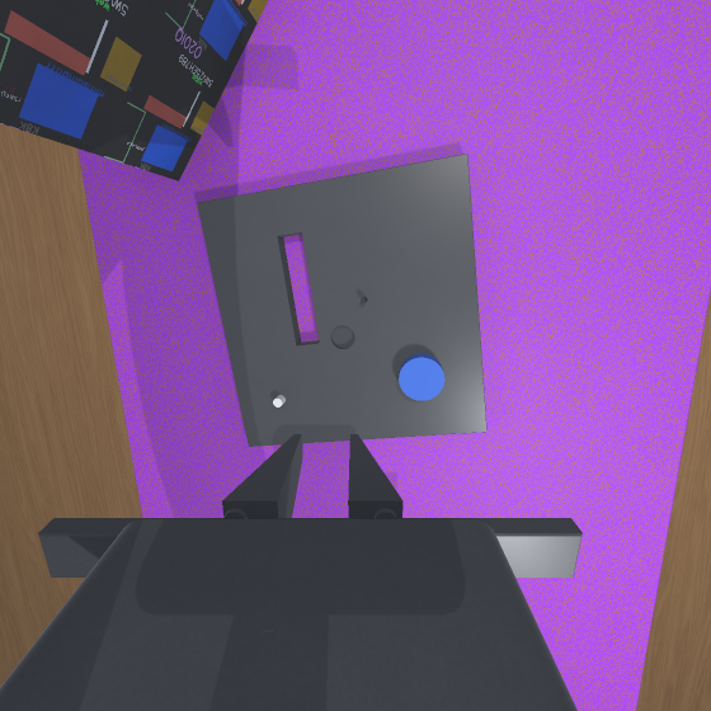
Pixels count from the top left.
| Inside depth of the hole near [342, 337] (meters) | 0.006 |
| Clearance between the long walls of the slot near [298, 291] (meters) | 0.021 |
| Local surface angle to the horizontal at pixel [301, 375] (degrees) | 0 |
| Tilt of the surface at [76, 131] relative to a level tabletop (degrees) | 90 |
